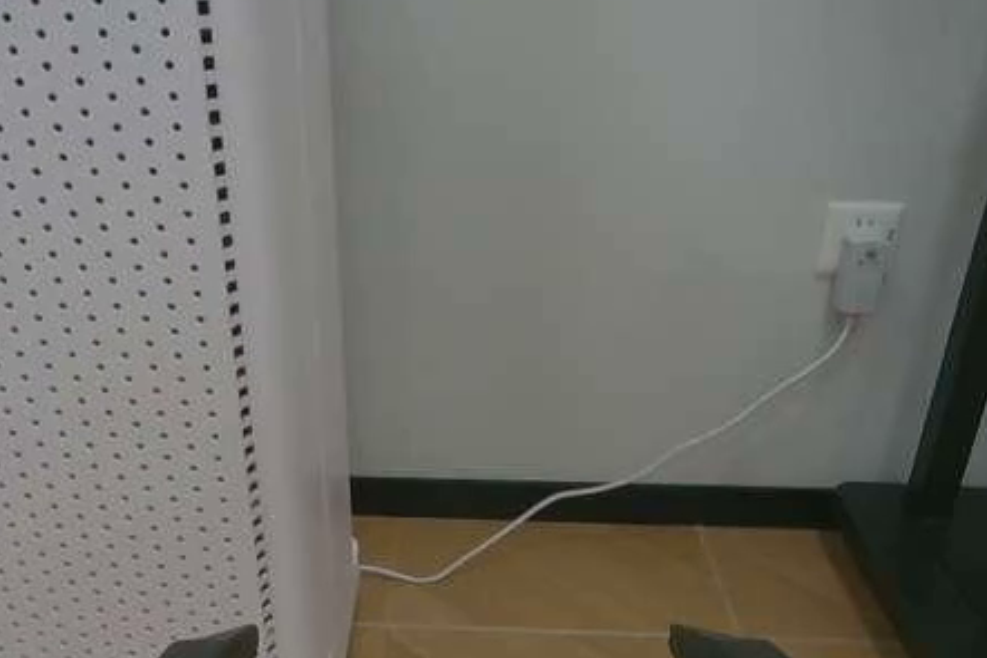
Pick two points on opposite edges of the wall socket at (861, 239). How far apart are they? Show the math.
Real size ≈ 8.3 cm
Edge pixels: (822, 239), (898, 239)
Size in the image = 898 - 822 = 76 px
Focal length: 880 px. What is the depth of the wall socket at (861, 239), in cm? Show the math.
Distance = focal length · real size / size in the image = 880 · 8.3 / 76 = 96.1 cm
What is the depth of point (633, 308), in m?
1.067
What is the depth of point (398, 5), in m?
0.931
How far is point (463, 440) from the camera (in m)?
1.167
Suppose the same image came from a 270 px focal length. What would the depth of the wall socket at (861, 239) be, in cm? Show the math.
Distance = focal length · real size / size in the image = 270 · 8.3 / 76 = 29.5 cm
